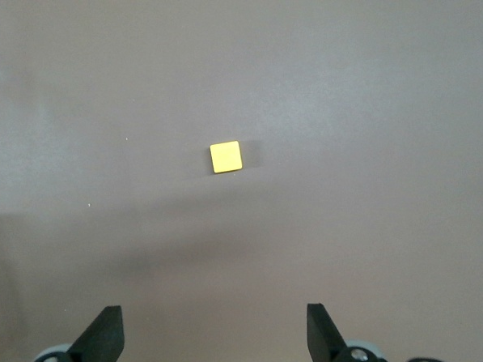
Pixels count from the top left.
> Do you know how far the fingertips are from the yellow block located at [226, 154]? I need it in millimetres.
Roughly 411 millimetres
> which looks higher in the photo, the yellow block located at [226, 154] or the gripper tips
The yellow block located at [226, 154]
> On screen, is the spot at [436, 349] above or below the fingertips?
Below
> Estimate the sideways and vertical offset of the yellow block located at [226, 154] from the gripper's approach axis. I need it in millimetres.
3 millimetres left; 87 millimetres up
